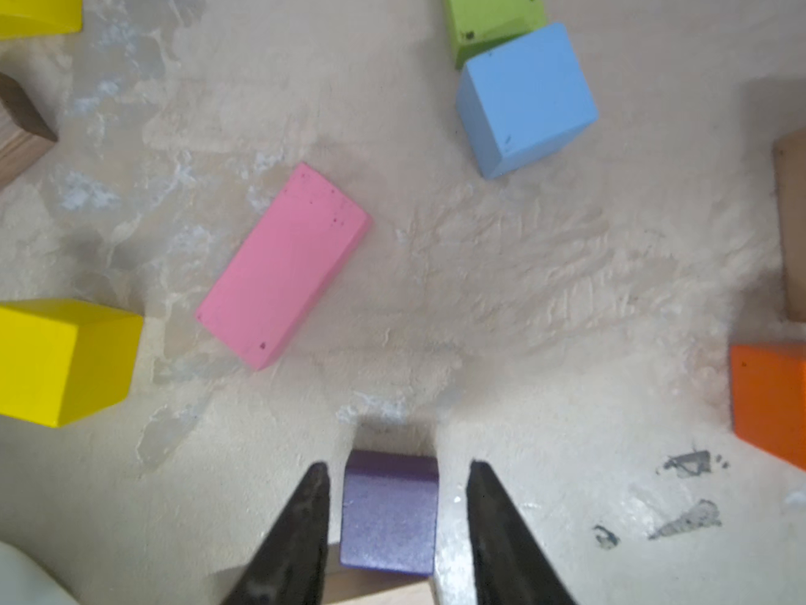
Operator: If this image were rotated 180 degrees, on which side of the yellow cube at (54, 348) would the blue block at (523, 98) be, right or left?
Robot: left
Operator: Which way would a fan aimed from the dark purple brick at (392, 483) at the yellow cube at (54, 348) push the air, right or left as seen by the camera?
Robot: left
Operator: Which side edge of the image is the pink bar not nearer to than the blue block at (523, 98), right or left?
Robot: right
